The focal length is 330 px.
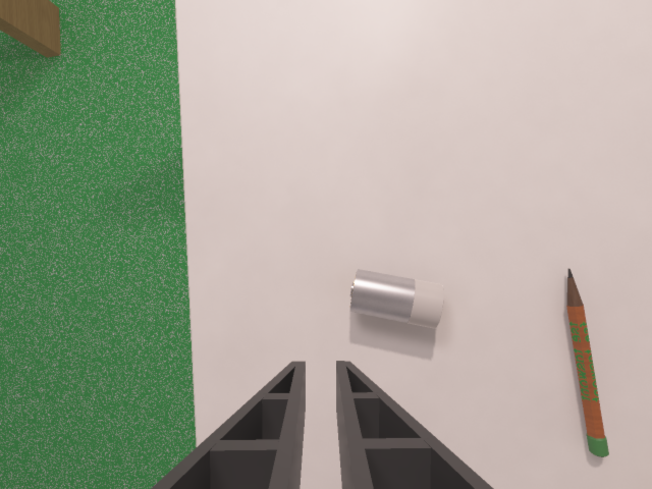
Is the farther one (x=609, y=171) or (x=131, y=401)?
(x=131, y=401)

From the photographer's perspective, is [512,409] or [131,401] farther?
[131,401]

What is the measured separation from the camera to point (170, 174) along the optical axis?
1.161 m

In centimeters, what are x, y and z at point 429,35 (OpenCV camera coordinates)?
(6.5, -13.2, 20.7)

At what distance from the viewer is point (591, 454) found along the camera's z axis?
0.626 feet

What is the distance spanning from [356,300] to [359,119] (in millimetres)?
115

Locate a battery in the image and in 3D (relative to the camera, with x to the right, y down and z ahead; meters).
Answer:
[397,299], at (0.040, 0.030, 0.182)

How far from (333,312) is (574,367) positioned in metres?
0.145

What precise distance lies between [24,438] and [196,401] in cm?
156.7

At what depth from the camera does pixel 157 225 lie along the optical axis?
1165 mm

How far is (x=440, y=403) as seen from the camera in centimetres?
20.3

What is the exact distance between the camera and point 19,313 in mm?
1237

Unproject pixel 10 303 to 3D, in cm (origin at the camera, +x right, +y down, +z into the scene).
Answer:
(-119.3, 22.2, 124.3)

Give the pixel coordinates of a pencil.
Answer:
[586,371]

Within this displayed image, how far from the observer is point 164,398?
1.151 m

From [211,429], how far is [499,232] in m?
0.228

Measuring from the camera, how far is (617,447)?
0.620ft

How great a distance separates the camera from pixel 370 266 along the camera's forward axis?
21.0cm
